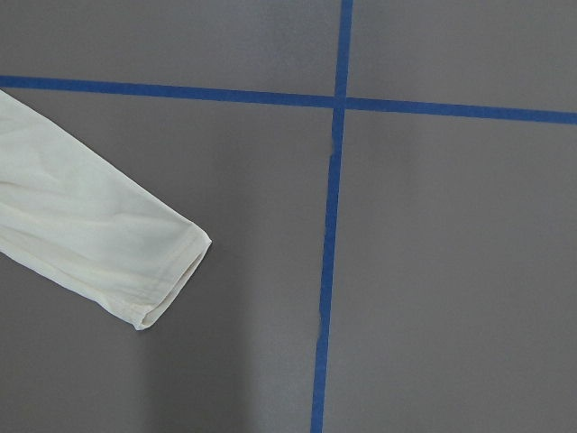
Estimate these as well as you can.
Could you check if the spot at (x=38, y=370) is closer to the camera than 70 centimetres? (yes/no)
Yes
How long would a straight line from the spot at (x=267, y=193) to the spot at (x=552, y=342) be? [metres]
0.28
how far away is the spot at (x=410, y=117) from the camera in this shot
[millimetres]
360
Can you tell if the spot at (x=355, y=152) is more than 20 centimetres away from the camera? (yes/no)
Yes
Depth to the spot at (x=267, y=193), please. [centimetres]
36
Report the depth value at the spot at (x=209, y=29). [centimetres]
36
